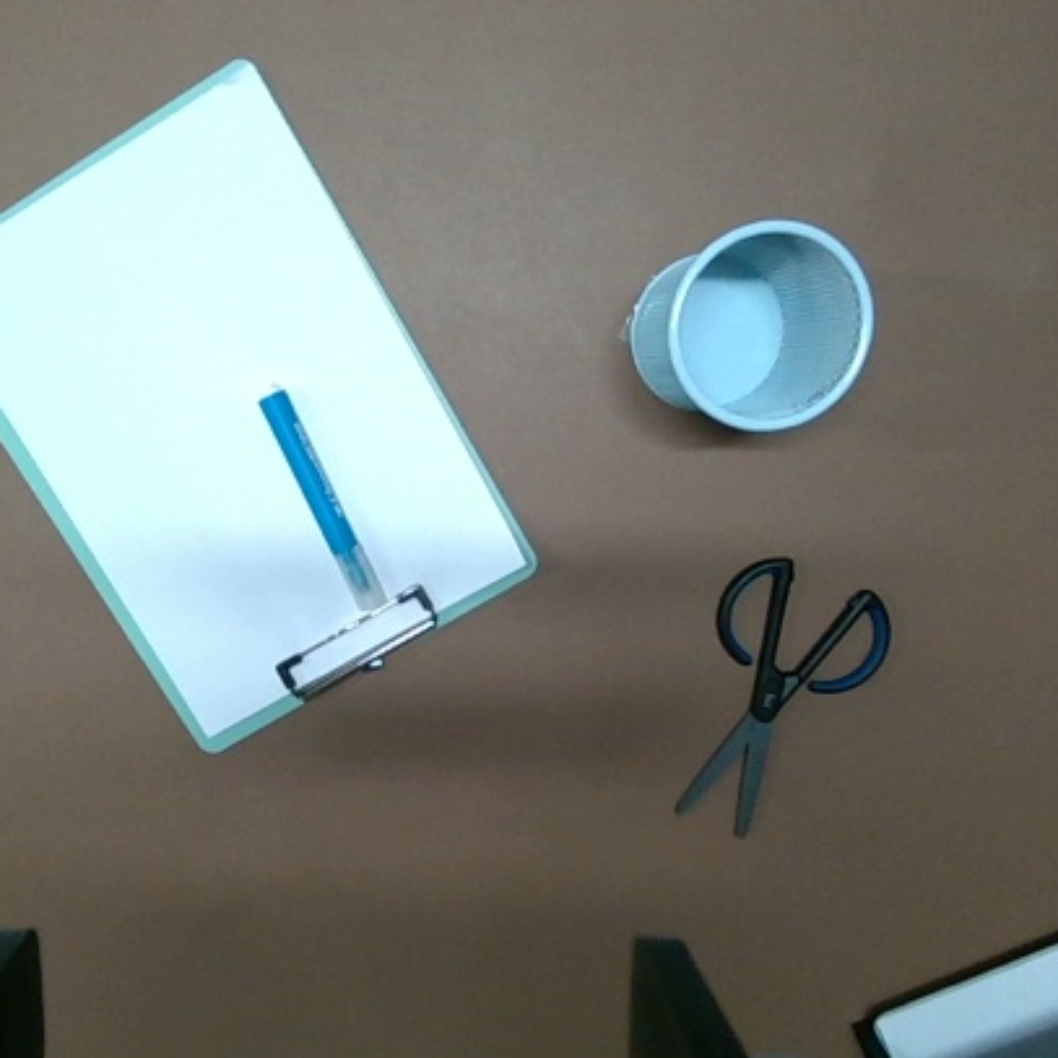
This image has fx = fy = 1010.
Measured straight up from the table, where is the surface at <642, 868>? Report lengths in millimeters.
Its height is 0 mm.
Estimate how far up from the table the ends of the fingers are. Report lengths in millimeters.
The tips are 407 mm up.
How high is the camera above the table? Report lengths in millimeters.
The camera is at 556 mm.
